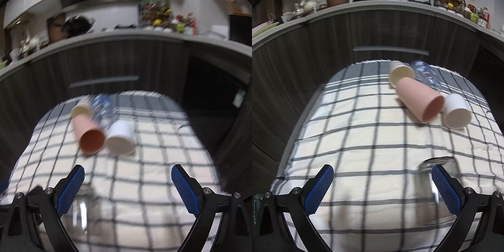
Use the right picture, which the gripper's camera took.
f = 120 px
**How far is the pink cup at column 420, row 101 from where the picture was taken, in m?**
approximately 0.211 meters

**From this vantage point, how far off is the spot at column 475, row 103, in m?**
approximately 0.295 meters

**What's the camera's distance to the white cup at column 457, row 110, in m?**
approximately 0.199 meters

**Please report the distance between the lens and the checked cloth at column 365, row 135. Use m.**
approximately 0.232 meters

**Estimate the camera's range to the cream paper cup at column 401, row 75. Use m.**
approximately 0.292 meters

